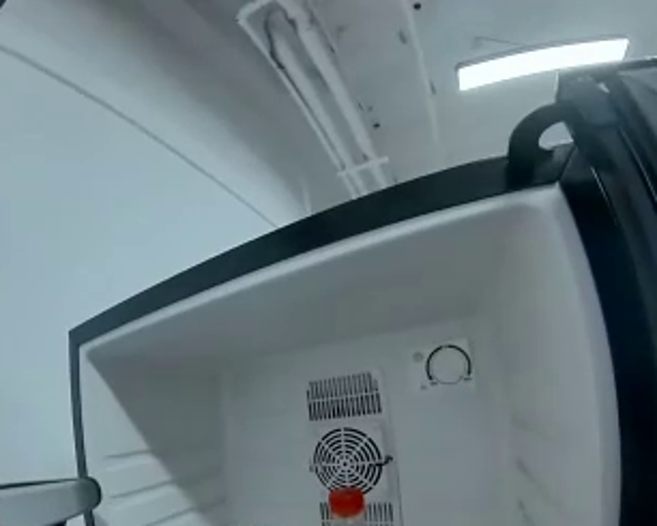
- Along the viewing direction, how far away is the round fan grille at [348, 458]? Round it. Spell it out.
- Thirty-two centimetres.
- Ranking the point at [5, 421] and the point at [389, 516] by distance from the camera, which comes out farther?
- The point at [5, 421].
- What's the range from the camera to the point at [443, 149]? Round it. Spell it out.
- Three hundred sixty-five centimetres.
- What distance separates the dial at [445, 368] from the camera? Round it. Spell it out.
- Thirty-three centimetres.
